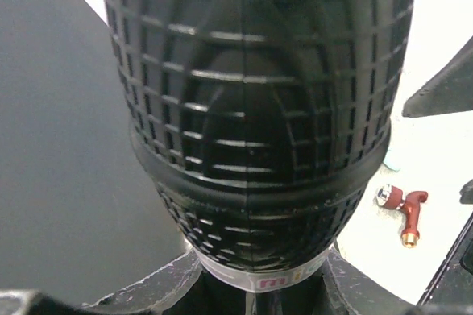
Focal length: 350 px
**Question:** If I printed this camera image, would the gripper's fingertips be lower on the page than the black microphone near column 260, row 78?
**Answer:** yes

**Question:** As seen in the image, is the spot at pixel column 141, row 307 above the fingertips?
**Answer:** no

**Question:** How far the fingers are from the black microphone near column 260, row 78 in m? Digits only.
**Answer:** 0.105

